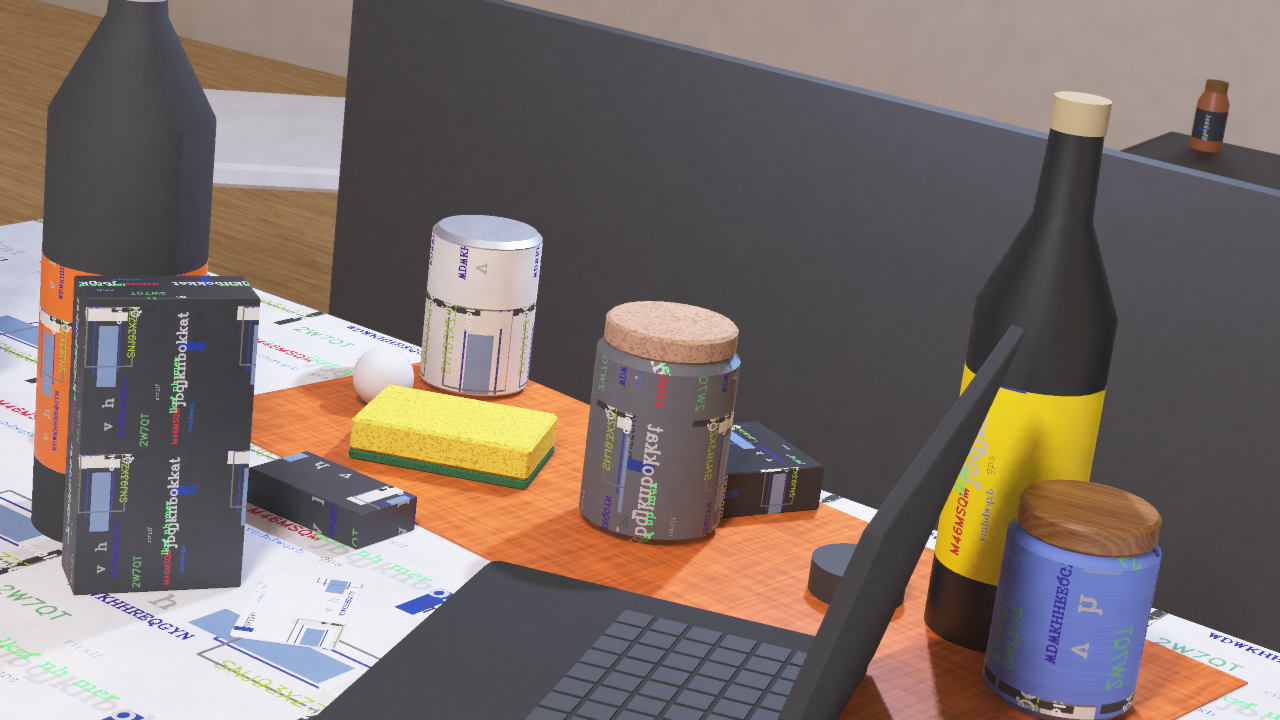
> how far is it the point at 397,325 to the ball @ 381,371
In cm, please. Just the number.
64
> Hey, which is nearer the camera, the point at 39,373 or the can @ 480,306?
point at 39,373
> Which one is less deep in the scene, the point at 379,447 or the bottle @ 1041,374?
bottle @ 1041,374
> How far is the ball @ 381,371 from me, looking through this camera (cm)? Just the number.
155
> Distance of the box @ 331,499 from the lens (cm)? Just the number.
135
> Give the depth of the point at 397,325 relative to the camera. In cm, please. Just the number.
218
